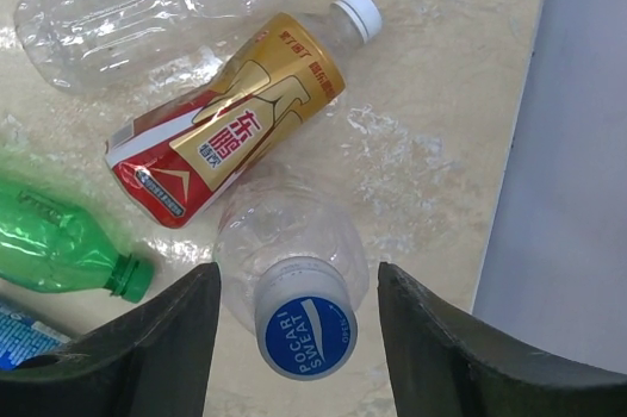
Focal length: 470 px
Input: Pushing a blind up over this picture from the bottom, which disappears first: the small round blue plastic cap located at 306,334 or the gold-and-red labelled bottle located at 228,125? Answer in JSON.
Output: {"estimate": "the small round blue plastic cap"}
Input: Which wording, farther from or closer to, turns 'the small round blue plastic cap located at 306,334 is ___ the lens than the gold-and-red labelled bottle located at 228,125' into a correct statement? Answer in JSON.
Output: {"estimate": "closer to"}
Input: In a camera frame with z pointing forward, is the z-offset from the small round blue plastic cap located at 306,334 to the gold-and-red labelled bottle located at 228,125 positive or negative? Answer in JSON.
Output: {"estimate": "positive"}
